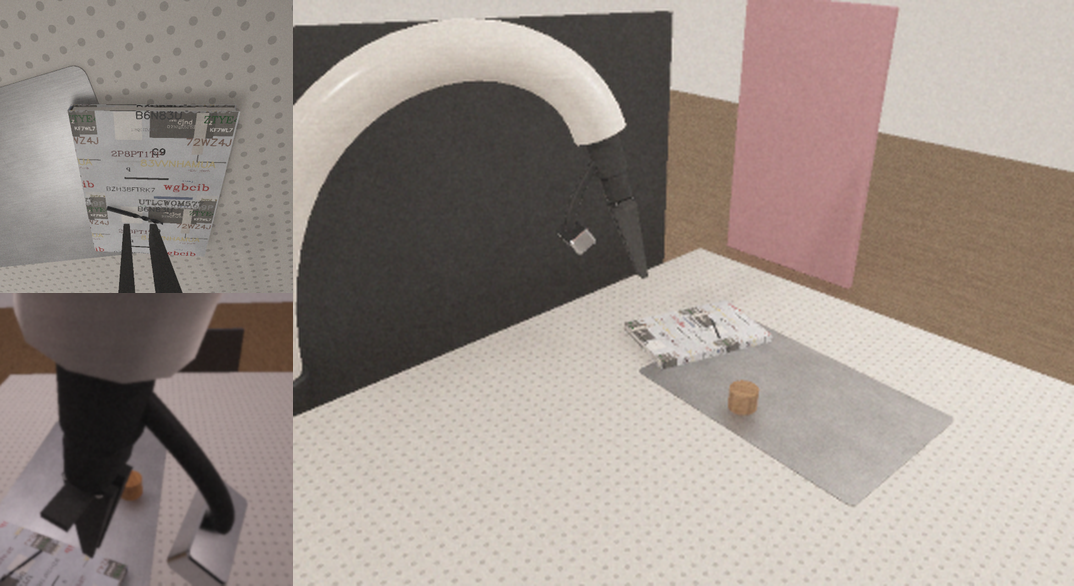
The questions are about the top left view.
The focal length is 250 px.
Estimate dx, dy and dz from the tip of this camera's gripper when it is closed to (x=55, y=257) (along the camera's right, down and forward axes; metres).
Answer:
(-0.125, 0.120, 0.242)

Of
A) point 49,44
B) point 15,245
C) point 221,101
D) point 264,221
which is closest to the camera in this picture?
point 49,44

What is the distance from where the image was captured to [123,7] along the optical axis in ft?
0.560

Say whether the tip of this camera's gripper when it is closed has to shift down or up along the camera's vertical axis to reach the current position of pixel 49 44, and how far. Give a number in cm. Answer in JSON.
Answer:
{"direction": "up", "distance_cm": 11.2}

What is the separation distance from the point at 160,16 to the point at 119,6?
0.029m

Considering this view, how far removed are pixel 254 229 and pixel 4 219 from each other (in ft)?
0.985

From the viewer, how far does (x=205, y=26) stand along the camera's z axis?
0.583 ft

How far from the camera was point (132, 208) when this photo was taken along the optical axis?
0.268 metres

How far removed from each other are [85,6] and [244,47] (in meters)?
0.114

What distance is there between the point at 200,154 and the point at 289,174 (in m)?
0.095

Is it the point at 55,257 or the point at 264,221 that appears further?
the point at 55,257

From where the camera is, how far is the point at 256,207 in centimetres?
28.1

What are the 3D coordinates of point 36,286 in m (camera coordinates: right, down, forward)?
(-0.181, 0.231, 0.408)

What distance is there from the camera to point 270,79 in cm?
19.9

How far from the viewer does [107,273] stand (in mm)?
375

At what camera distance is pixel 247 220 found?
0.966ft

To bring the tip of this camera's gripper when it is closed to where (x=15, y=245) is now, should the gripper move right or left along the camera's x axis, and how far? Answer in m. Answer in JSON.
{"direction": "left", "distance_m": 0.175}

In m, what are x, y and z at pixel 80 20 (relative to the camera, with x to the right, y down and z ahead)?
(-0.046, -0.088, 0.175)

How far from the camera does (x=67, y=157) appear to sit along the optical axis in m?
0.245

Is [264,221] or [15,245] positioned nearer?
[264,221]

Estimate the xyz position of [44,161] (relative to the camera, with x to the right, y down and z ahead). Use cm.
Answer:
(-10.2, 1.5, 24.9)

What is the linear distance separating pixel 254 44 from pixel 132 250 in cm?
25.4

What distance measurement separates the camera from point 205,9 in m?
0.171

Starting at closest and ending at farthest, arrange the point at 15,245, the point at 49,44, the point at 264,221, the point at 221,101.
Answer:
the point at 49,44
the point at 221,101
the point at 264,221
the point at 15,245

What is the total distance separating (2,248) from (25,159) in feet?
0.585

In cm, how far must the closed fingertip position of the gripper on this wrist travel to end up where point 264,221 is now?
23.3

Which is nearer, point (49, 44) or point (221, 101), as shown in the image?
point (49, 44)
